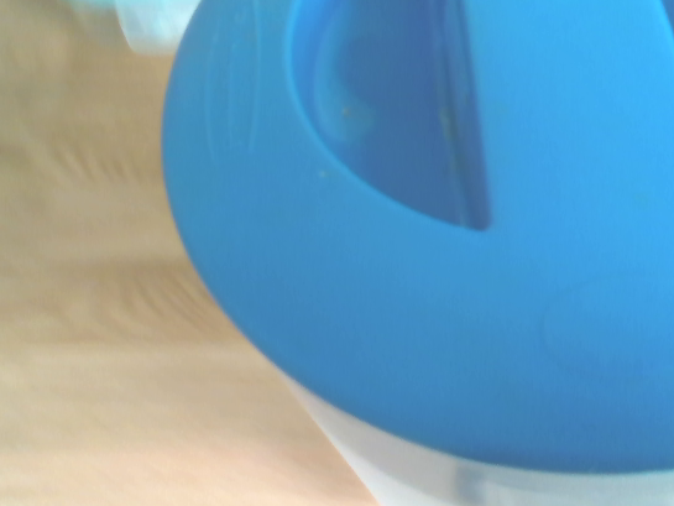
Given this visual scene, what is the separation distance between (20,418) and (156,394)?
6.9cm

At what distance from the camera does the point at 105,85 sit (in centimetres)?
49.3

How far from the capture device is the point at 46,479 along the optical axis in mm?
368

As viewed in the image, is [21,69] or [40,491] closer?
[40,491]

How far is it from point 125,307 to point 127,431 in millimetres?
71

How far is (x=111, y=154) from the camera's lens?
469 mm

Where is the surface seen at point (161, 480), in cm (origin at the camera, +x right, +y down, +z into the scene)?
(-8.5, 10.9, 36.5)

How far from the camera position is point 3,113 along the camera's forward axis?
1.563ft

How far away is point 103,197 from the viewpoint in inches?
17.86

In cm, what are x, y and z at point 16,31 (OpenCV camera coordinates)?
(-21.9, -15.1, 50.8)

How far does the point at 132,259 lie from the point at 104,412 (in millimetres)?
92

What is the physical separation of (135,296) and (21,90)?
0.567ft

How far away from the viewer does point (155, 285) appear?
1.381 ft

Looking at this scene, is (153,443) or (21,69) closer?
(153,443)

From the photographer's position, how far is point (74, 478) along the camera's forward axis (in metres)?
0.37

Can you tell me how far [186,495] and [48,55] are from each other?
0.31 meters

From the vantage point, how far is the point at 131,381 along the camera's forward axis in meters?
0.39

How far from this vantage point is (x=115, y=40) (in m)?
0.51

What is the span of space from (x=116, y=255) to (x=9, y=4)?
0.733ft

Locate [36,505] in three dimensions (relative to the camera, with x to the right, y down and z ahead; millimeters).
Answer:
(-144, 121, 362)
